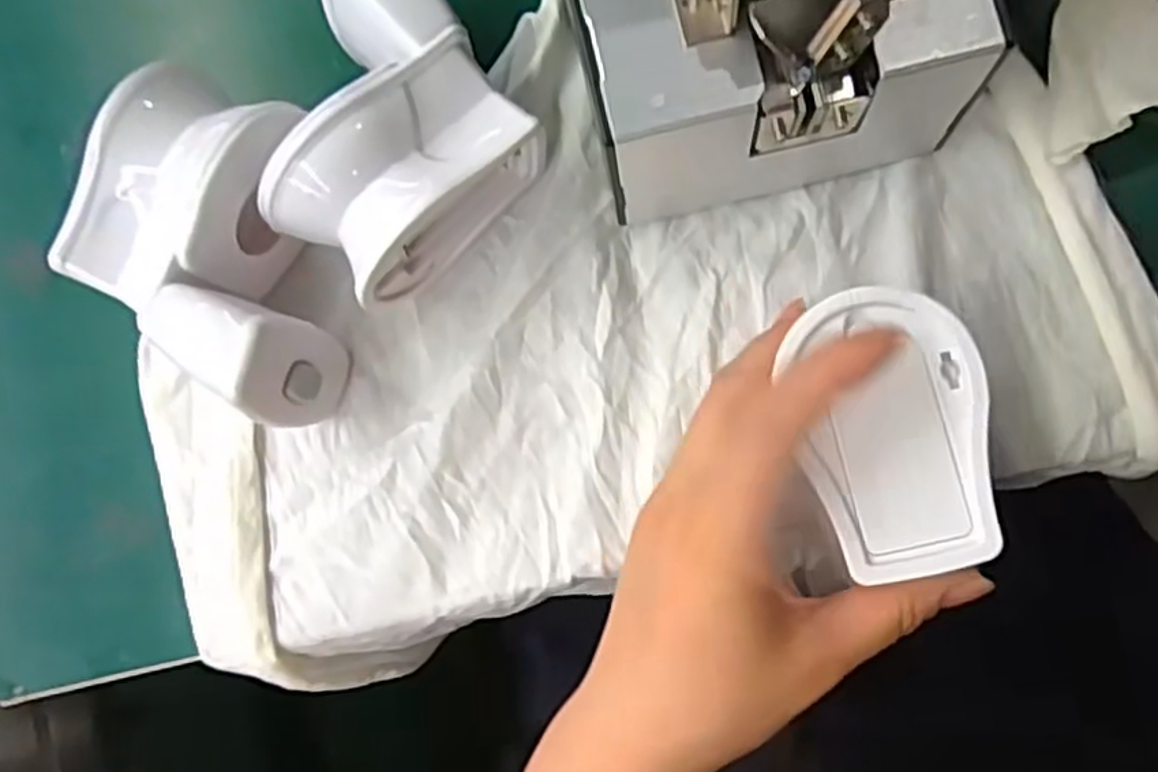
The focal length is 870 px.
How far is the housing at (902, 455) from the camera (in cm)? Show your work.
Endpoints: (852, 288), (932, 577)
True size ~ 9.2 cm
Size in pixels = sqrt((932 - 852)**2 + (577 - 288)**2) = 300 px
Distance = focal length * true size / size in pixels = 870 * 9.2 / 300 = 26.7 cm
